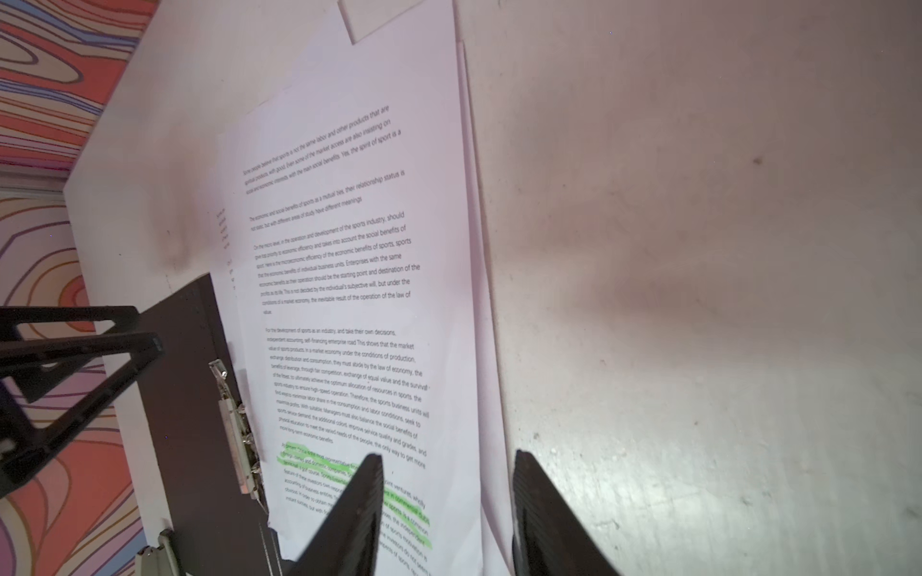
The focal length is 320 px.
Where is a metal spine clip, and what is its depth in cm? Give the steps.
Position in the image: (241, 442)
Edge pixels: (221, 360), (256, 501)
Span in pixels = √((256 - 221)² + (501 - 360)²) = 145 px
Real span ≈ 12.0 cm
Depth = focal length × real span / span in pixels = 320 × 12.0 / 145 = 26.5 cm
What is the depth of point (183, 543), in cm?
40.6
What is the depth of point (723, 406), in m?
0.11
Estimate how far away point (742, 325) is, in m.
0.10
